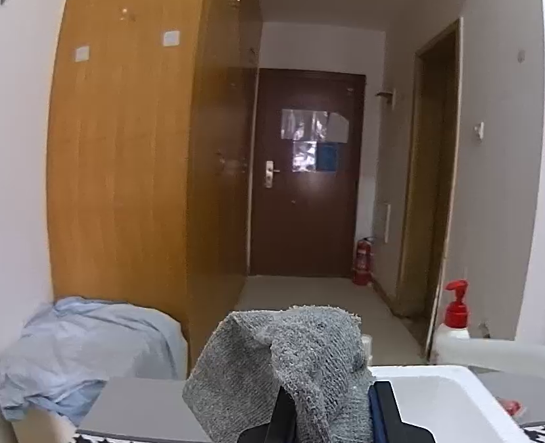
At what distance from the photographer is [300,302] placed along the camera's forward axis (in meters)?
3.256

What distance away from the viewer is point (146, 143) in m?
1.393

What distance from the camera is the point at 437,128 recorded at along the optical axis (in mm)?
2667

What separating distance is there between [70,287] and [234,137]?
154.5 cm

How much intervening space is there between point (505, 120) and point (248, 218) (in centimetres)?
277.8

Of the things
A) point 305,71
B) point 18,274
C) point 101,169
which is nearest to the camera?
point 18,274

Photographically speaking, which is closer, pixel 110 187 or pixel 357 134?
pixel 110 187

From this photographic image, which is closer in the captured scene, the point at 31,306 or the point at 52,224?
the point at 31,306

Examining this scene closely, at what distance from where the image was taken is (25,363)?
3.388ft

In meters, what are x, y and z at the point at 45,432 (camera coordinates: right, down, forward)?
(-0.721, 0.589, 0.966)

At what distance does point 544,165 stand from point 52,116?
6.105 ft

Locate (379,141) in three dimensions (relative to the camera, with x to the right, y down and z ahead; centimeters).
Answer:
(101.9, -80.2, 384.1)

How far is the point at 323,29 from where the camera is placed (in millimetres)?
3767

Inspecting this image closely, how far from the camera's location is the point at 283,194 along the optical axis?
12.995 feet

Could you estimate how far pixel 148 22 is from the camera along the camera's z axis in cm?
133.5

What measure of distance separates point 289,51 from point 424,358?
10.101 feet

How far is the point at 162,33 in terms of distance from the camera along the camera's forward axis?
1.340 metres

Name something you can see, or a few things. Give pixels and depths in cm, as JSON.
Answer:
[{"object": "crumpled grey knitted sock", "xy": [296, 376], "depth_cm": 8.8}]
